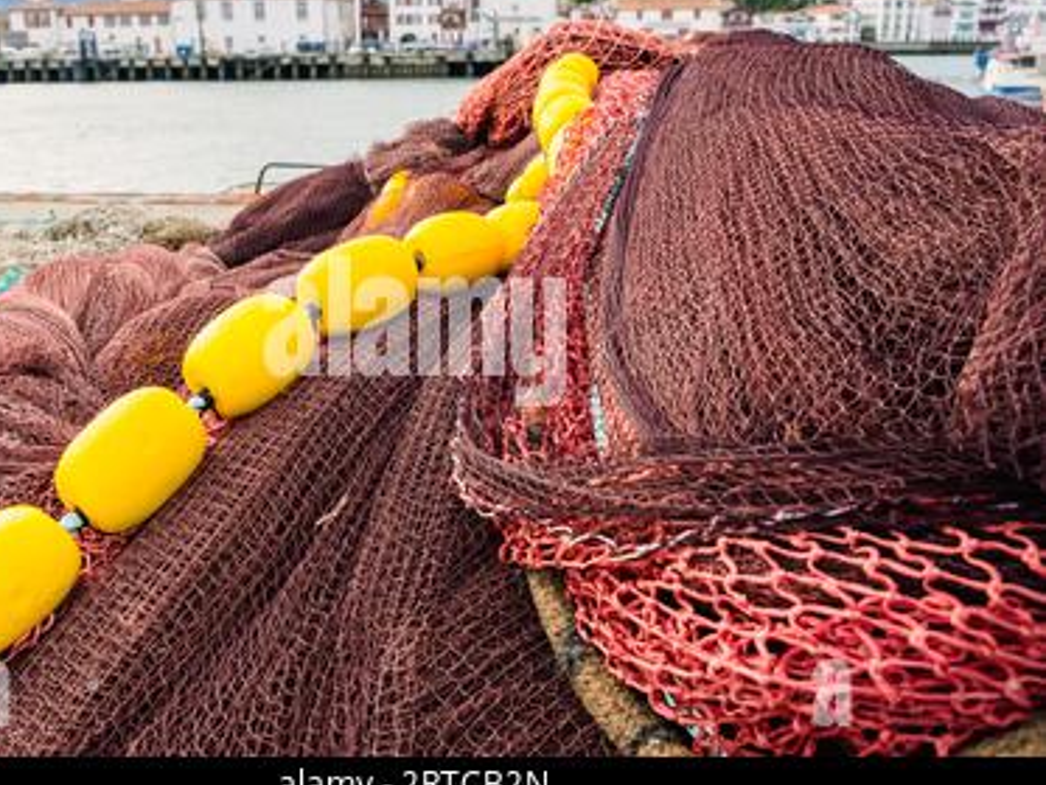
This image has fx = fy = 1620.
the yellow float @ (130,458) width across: 4.5 in
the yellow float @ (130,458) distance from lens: 66.2 in
